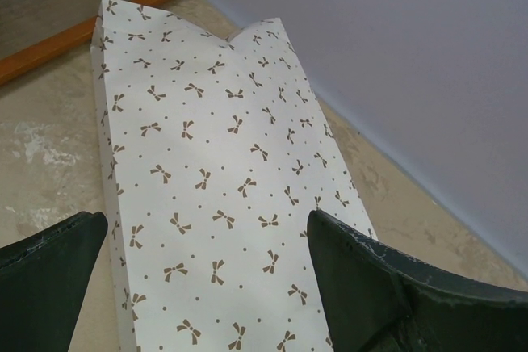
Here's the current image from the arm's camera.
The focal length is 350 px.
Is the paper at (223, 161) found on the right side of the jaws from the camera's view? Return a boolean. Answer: true
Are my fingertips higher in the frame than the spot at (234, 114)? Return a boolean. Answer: false
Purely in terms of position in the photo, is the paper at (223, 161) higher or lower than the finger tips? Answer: higher
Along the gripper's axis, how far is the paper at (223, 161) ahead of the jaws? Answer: approx. 11.6 centimetres
